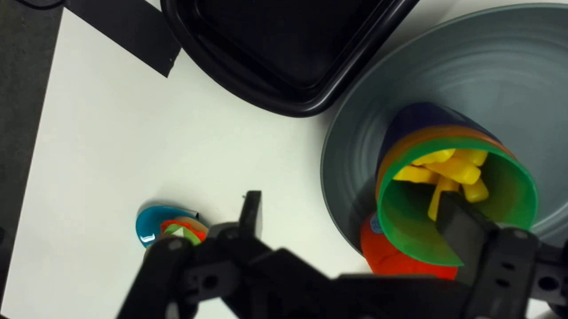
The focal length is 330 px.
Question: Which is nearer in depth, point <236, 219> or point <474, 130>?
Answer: point <474, 130>

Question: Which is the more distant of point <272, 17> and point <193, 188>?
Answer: point <193, 188>

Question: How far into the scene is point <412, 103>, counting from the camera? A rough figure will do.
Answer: 26 cm

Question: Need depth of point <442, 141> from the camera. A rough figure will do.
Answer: 18 cm

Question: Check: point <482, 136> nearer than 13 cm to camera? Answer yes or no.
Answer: no

